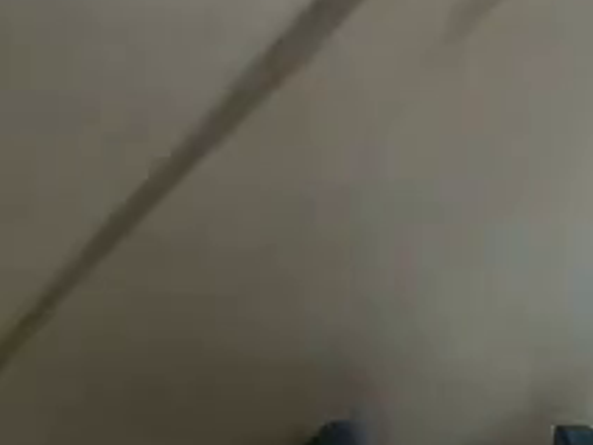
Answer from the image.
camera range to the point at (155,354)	102 mm
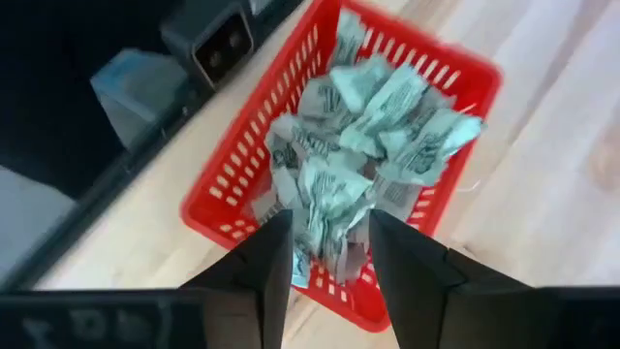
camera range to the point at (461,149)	160 mm
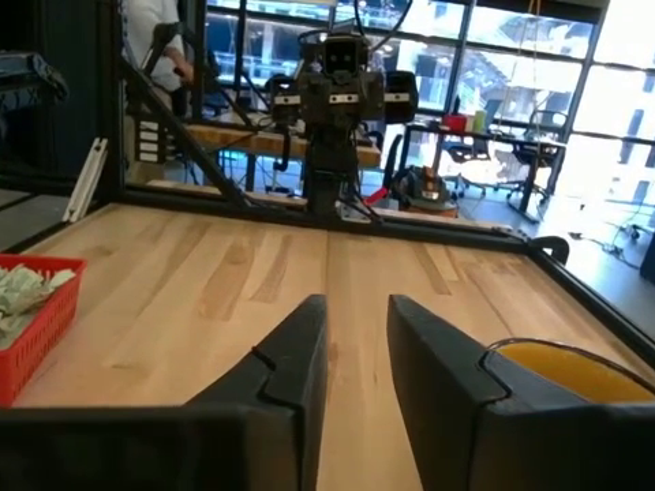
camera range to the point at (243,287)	521 mm
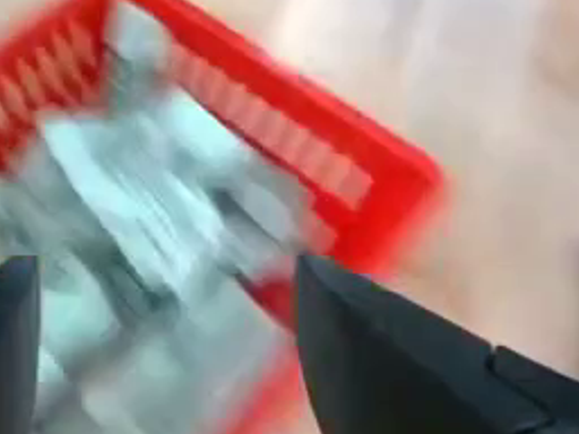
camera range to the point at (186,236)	190 mm
